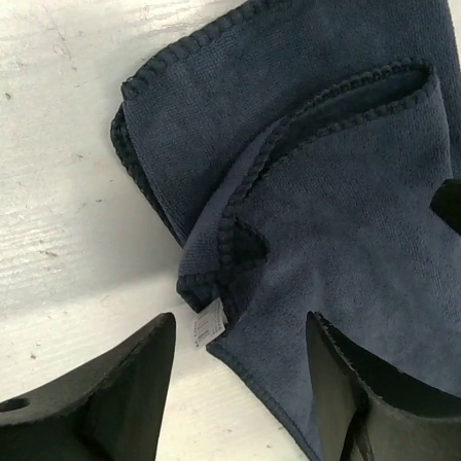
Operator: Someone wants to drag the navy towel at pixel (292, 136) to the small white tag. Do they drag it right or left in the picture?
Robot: left
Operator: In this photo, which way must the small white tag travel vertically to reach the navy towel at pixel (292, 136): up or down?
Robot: up
